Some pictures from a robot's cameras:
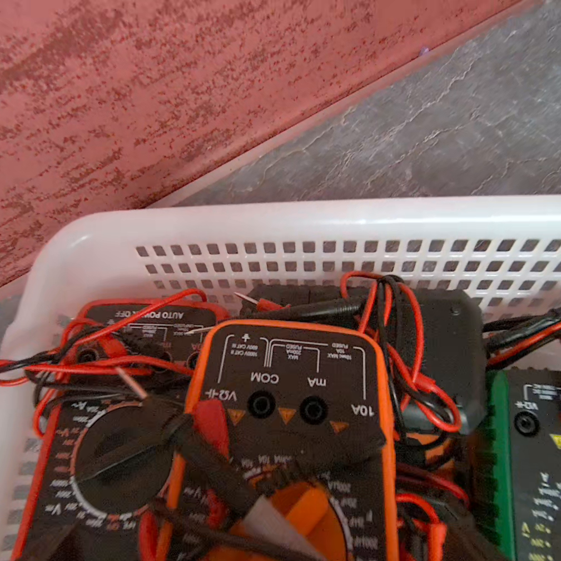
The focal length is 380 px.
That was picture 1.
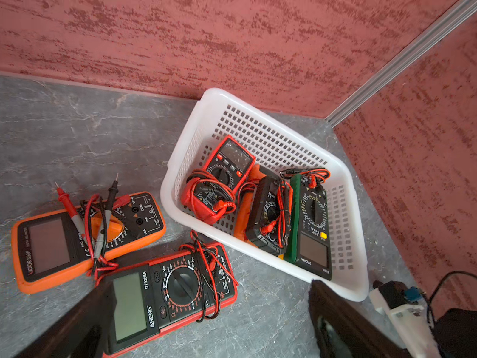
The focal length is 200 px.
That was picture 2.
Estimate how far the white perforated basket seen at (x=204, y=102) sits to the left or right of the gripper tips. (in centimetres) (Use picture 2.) 0.9 centimetres left
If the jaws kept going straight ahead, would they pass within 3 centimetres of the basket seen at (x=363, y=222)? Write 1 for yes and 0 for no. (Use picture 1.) 0
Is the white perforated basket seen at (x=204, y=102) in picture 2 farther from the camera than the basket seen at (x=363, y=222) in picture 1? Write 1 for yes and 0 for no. 1
